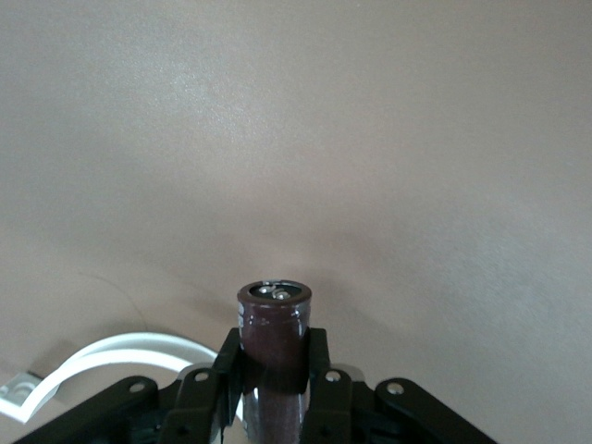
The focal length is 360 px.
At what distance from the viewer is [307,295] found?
0.14m

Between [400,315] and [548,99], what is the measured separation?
5.74 inches

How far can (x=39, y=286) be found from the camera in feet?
0.73

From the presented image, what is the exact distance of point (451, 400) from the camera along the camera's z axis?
22.4 centimetres

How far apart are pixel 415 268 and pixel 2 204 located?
0.25 meters

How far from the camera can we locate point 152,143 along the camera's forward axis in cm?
20.6

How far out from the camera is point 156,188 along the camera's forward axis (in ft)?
0.69

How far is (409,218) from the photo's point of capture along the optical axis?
0.21m

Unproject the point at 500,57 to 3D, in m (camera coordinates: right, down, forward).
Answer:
(0.109, -0.091, 0.191)

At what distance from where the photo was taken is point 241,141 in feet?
0.67

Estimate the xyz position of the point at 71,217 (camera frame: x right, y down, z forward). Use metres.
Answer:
(-0.138, -0.005, 0.216)

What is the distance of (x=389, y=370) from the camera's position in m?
0.22

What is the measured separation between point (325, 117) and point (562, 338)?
19.4cm

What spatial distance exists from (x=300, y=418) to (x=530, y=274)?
0.16m

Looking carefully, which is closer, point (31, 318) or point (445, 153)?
point (445, 153)

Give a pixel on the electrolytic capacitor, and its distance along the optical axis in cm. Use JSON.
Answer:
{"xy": [274, 319], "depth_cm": 12.8}
